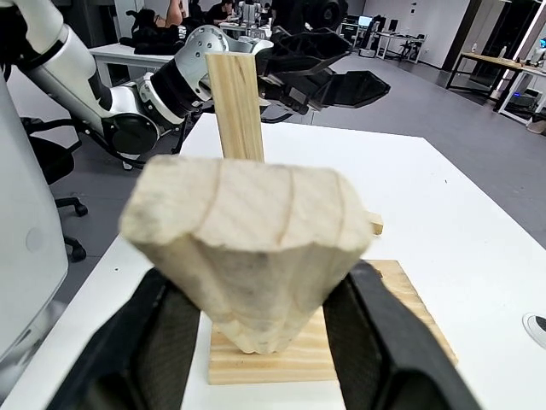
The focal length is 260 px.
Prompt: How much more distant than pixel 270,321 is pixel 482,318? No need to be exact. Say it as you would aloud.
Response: Twenty centimetres

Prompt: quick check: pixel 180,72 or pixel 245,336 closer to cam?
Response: Pixel 245,336

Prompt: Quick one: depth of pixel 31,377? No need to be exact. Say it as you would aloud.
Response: Twenty-two centimetres

